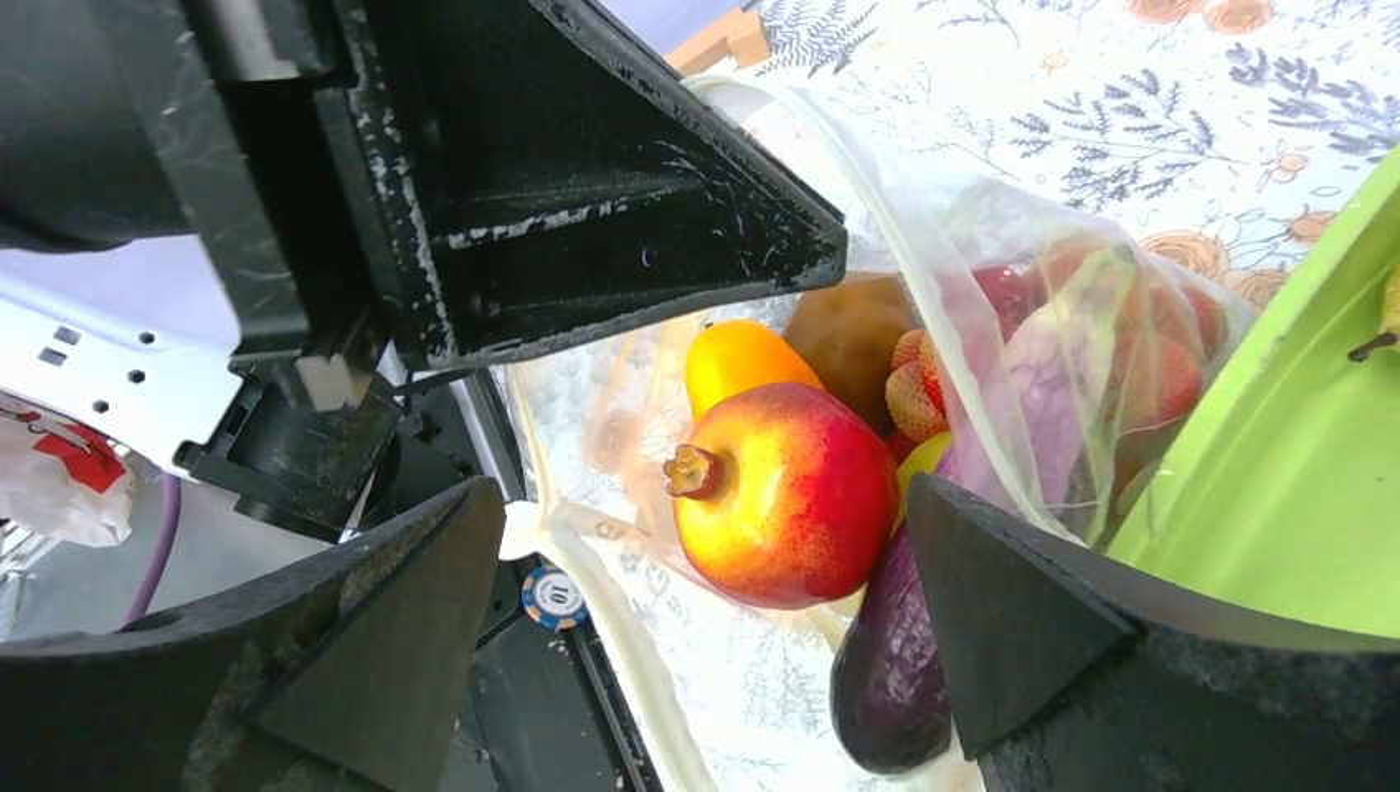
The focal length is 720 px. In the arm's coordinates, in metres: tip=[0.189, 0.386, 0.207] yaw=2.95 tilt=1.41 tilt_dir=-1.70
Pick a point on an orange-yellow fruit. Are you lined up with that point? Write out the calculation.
Orange-yellow fruit: at (920, 421)
Spot straight below the gripper: (821, 591)
Gap right in the image: about 0.034 m
Gap up in the image: about 0.066 m
Image right, in the arm's axes = (cos(yaw), sin(yaw)) = (cos(2.95), sin(2.95)) = (-0.982, 0.190)
Image up, in the arm's axes = (-sin(yaw), cos(yaw)) = (-0.190, -0.982)
Move = gap right * image right + gap up * image up = 0.034 * (-0.982, 0.190) + 0.066 * (-0.190, -0.982) = (-0.046, -0.058) m
New position = tip + move = (0.189, 0.386) + (-0.046, -0.058) = (0.143, 0.328) m
Distance to move = sqrt((-0.046)^2 + (-0.058)^2) = 0.074 m
Lined up (within 0.02 m)? 0.074 >= 0.02, so no
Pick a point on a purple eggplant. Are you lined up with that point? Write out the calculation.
Purple eggplant: at (892, 713)
Spot straight below the gripper: (821, 591)
Gap right in the image: about 0.017 m
Gap up in the image: about -0.035 m
Image right, in the arm's axes = (cos(yaw), sin(yaw)) = (cos(2.95), sin(2.95)) = (-0.982, 0.190)
Image up, in the arm's axes = (-sin(yaw), cos(yaw)) = (-0.190, -0.982)
Move = gap right * image right + gap up * image up = 0.017 * (-0.982, 0.190) + (-0.035) * (-0.190, -0.982) = (-0.010, 0.038) m
New position = tip + move = (0.189, 0.386) + (-0.010, 0.038) = (0.179, 0.424) m
Distance to move = sqrt((-0.010)^2 + 0.038^2) = 0.039 m
Lined up (within 0.02 m)? 0.039 >= 0.02, so no
